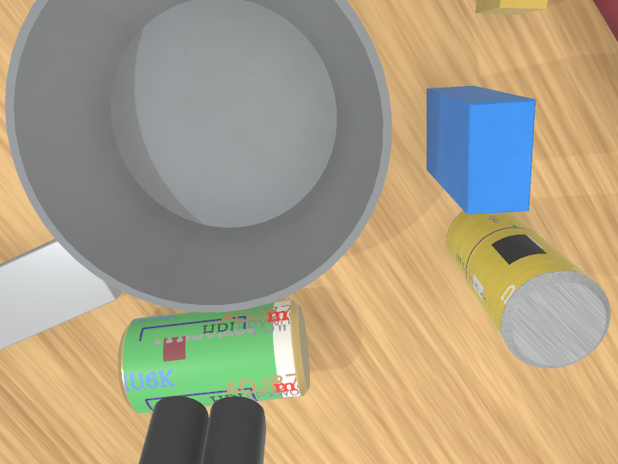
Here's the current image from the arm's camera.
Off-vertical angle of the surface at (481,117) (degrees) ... 90
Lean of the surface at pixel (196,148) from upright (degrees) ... 90
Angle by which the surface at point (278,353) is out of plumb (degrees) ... 66
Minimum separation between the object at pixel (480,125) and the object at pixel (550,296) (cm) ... 2.6
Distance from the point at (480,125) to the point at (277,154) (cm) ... 15.3
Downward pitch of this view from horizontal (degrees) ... 72
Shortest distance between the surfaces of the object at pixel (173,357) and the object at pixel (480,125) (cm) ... 12.6
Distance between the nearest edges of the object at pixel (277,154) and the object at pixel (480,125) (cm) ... 3.3
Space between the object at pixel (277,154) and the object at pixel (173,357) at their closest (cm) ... 3.4
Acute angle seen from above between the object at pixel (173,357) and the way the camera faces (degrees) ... 79
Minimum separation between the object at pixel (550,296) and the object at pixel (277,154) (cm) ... 7.0
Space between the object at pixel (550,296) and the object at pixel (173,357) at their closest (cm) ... 11.0
